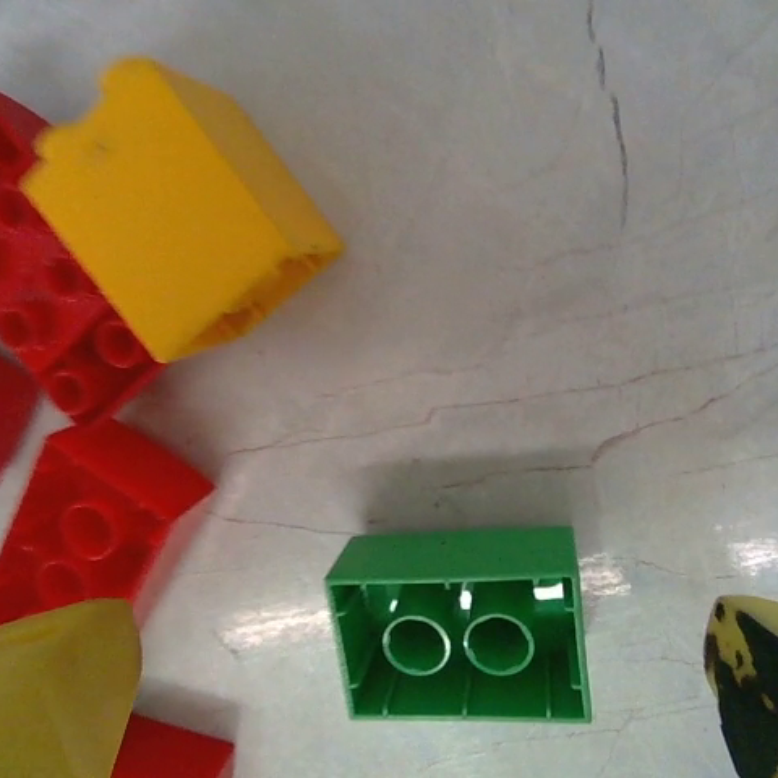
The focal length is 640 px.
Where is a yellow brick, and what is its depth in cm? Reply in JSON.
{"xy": [164, 190], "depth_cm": 10.2}
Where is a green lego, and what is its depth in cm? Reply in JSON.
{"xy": [459, 624], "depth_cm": 13.1}
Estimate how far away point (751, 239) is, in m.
0.116
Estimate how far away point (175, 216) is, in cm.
10.3
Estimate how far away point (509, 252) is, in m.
0.125
